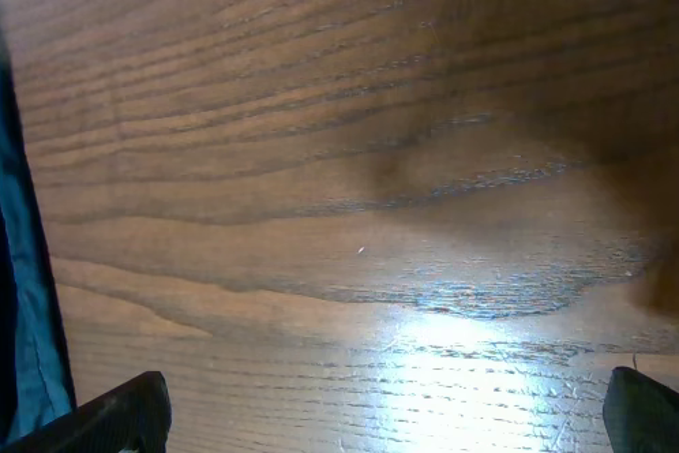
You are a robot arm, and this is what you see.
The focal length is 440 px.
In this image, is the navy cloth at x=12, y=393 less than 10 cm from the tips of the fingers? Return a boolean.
False
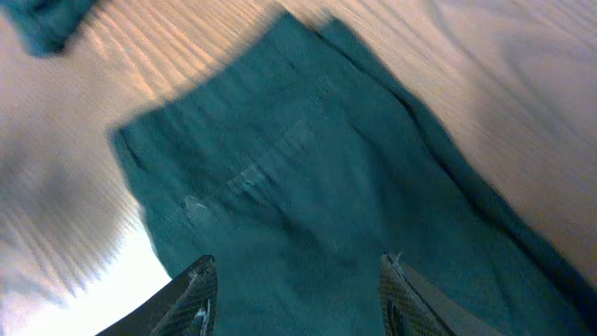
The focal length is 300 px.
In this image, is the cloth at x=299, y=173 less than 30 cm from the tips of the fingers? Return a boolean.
True
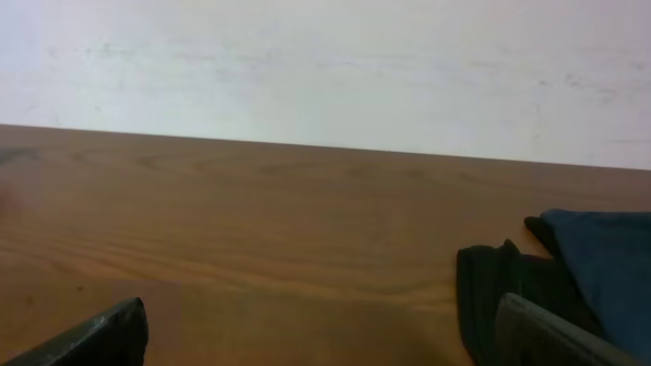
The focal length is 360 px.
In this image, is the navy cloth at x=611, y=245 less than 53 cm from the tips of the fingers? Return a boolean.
True
